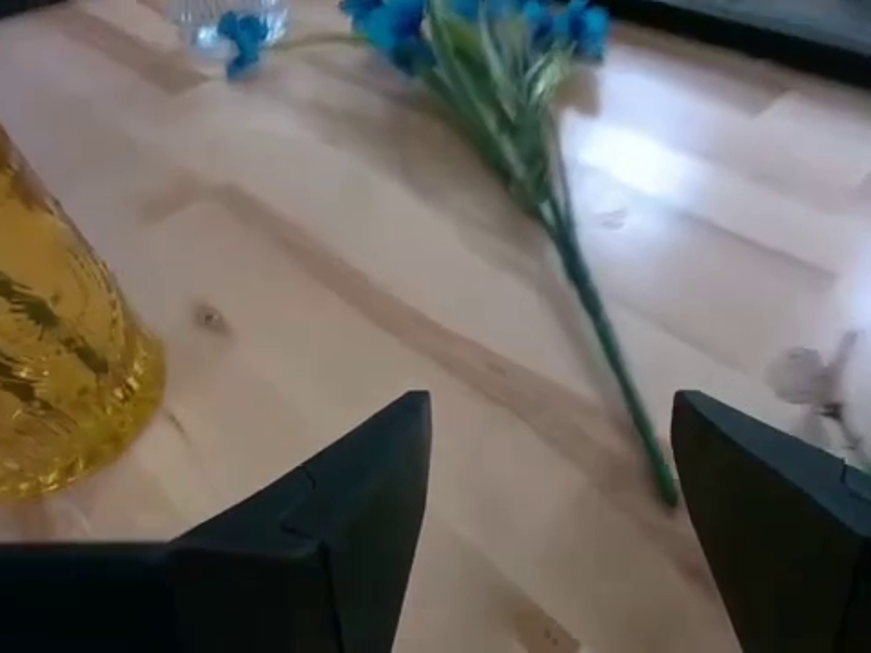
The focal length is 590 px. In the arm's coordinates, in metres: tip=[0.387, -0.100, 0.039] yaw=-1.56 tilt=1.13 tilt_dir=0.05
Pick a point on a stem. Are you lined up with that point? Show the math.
Stem: at (568, 242)
Where the gripper would land if lowered vertically: (569, 546)
Gap right in the picture ≈ 0.006 m
Gap up in the picture ≈ 0.107 m
Picture right, in the arm's axes = (cos(yaw), sin(yaw)) = (cos(-1.56), sin(-1.56)) = (0.011, -1.000)
Picture up, in the arm's axes = (-sin(yaw), cos(yaw)) = (1.000, 0.011)
Move = gap right · picture right + gap up · picture up = 0.006 · (0.011, -1.000) + 0.107 · (1.000, 0.011) = (0.107, -0.005) m
Target = tip + move = (0.387, -0.100) + (0.107, -0.005) = (0.494, -0.105) m
Distance to move = √(0.107² + (-0.005)²) = 0.107 m
Lined up (within 0.02 m)? 0.107 ≥ 0.02, so no
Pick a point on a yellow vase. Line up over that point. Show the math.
Yellow vase: at (48, 356)
Where the gripper would land if lowered vertically: (569, 546)
Gap right in the picture ≈ -0.122 m
Gap up in the picture ≈ 0.027 m
Picture right, in the arm's axes = (cos(yaw), sin(yaw)) = (cos(-1.56), sin(-1.56)) = (0.011, -1.000)
Picture up, in the arm's axes = (-sin(yaw), cos(yaw)) = (1.000, 0.011)
Move = gap right · picture right + gap up · picture up = -0.122 · (0.011, -1.000) + 0.027 · (1.000, 0.011) = (0.026, 0.122) m
Target = tip + move = (0.387, -0.100) + (0.026, 0.122) = (0.413, 0.022) m
Distance to move = √(0.026² + 0.122²) = 0.125 m
Lined up before the move (within 0.02 m)? 0.125 ≥ 0.02, so no
